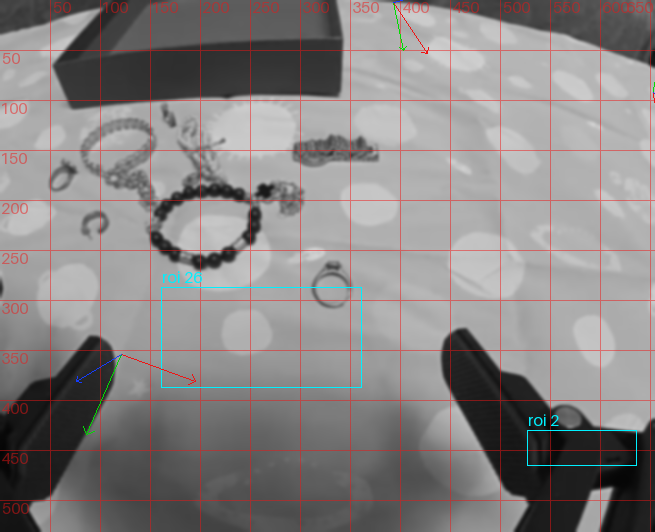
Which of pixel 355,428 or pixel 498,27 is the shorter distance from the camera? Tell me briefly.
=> Looks like pixel 355,428.
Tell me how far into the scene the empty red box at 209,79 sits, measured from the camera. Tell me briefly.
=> Close to 27.2 centimeters.
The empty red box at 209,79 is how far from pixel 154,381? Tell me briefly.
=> Close to 22.2 centimeters.
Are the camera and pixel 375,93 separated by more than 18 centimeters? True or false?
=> True.
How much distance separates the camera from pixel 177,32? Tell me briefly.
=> Maybe 35.0 centimeters.
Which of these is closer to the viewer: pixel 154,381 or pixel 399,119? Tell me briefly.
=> Pixel 154,381 is closer.
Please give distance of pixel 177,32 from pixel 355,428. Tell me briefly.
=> It comes to 40.2 centimeters.
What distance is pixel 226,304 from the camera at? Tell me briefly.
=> The camera is 19.8 centimeters from pixel 226,304.
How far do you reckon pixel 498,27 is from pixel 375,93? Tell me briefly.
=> roughly 25.1 centimeters
